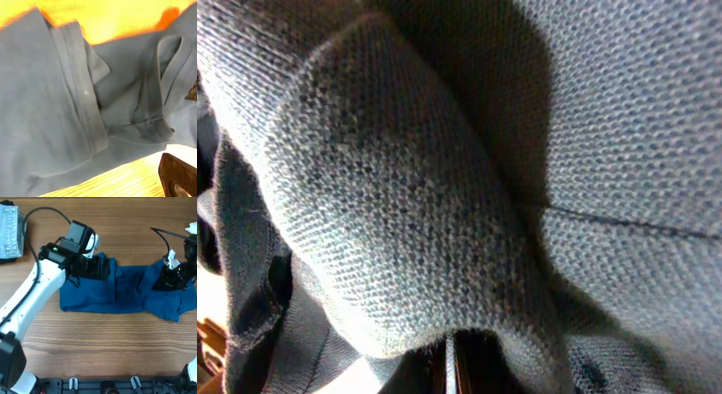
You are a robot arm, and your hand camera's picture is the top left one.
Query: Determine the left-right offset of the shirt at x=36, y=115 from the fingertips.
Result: Estimate: 50 mm left.
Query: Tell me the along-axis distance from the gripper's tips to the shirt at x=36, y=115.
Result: About 131 mm.
